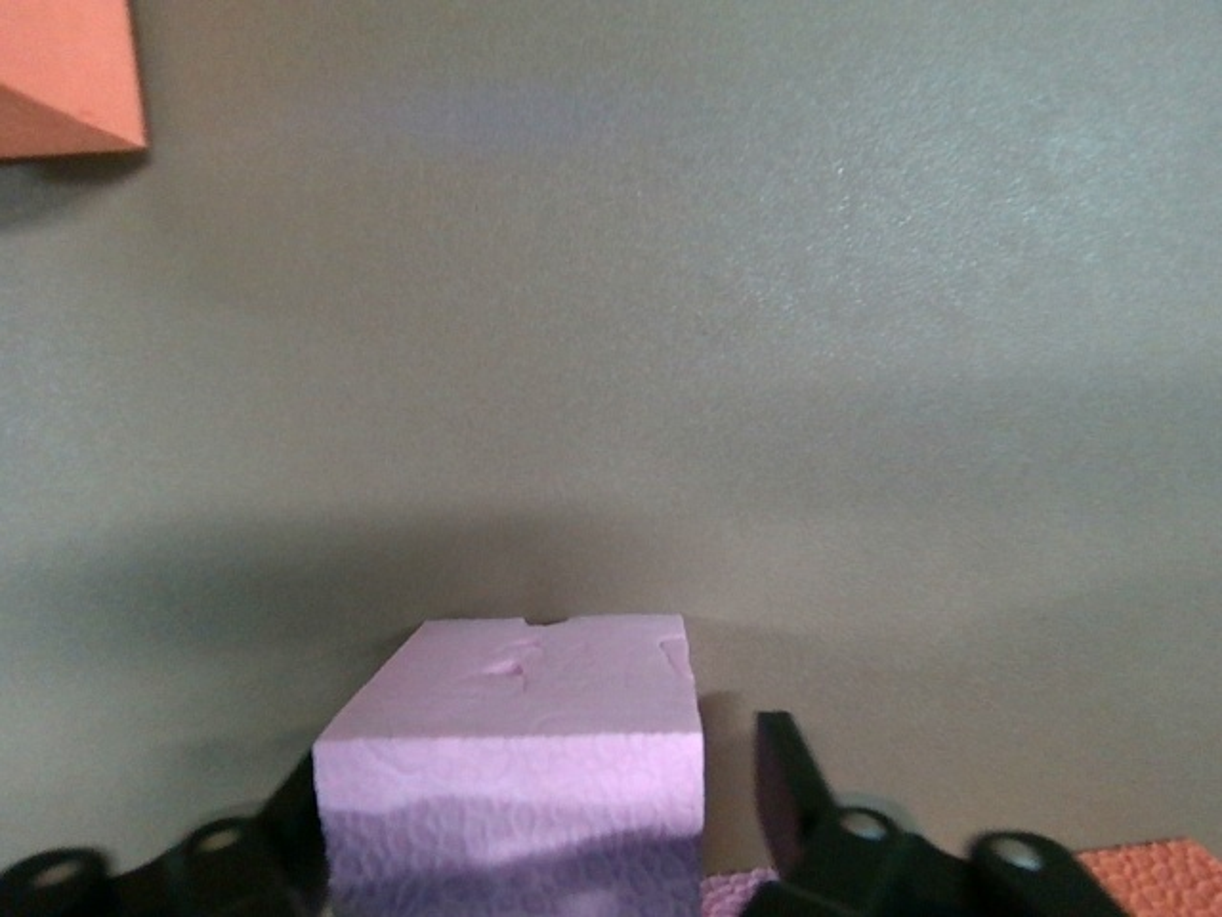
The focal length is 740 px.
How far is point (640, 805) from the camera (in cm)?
11.3
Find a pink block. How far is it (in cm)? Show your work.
Pixel: (510, 772)
Edges: (316, 766), (701, 766)
Size in pixels = 701 - 316 = 385 px
True size ~ 5.9 cm
Distance from the camera = focal length * true size / size in pixels = 740 * 5.9 / 385 = 11.3 cm
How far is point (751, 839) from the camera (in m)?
0.175
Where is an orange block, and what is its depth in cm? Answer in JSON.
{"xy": [69, 86], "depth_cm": 14.2}
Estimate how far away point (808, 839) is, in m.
0.107
